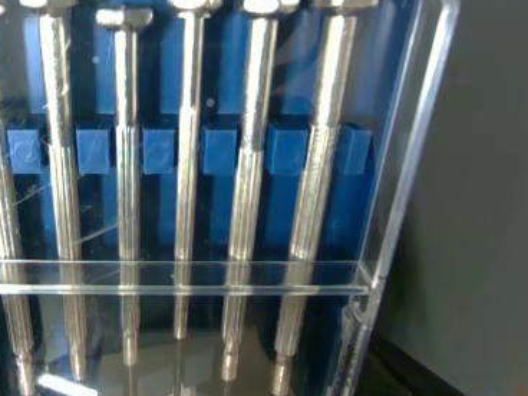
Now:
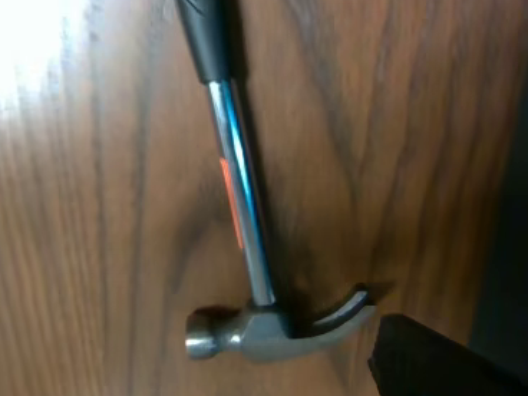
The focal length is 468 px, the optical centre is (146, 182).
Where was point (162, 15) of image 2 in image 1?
out of view
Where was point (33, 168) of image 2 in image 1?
out of view
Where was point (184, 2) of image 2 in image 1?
out of view
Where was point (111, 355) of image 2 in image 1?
out of view
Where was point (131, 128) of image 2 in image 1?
out of view
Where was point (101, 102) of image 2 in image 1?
out of view
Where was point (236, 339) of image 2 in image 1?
out of view
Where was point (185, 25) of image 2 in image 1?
out of view
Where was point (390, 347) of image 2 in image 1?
on the gripper
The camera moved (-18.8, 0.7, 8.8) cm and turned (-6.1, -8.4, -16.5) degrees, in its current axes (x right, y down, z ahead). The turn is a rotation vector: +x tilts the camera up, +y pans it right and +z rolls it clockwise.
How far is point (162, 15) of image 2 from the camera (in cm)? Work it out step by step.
Same point in image 1: out of view, so can't triangulate
Depth ≈ 14.7 cm
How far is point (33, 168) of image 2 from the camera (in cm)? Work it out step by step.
Same point in image 1: out of view, so can't triangulate
Depth ≈ 17.5 cm
